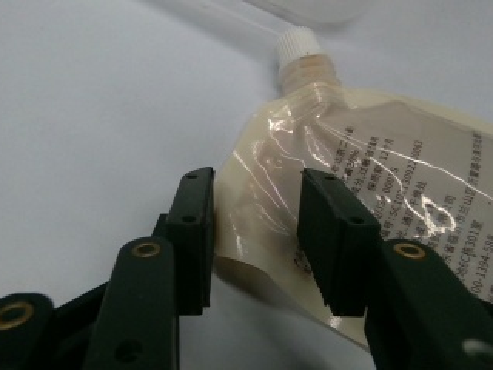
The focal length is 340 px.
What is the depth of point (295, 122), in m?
0.104
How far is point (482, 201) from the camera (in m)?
0.093
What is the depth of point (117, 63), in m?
0.143
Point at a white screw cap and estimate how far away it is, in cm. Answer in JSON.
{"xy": [298, 45], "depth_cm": 13.3}
